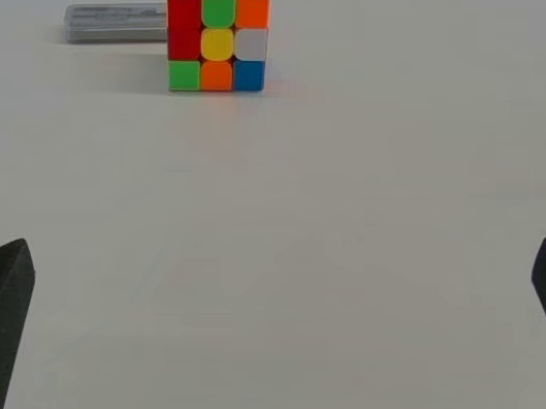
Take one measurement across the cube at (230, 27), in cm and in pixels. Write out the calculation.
Actual span ≈ 5.5 cm
Edge pixels: (167, 27), (267, 27)
Span in pixels = 267 - 167 = 100 px
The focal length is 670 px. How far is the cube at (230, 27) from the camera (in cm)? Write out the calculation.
Depth = focal length × actual span / span in pixels = 670 × 5.5 / 100 = 36.9 cm
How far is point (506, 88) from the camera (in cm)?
41.3
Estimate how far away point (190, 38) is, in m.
0.372
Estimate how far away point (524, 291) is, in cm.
26.8
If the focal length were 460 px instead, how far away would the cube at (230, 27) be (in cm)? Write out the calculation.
Depth = focal length × actual span / span in pixels = 460 × 5.5 / 100 = 25.3 cm
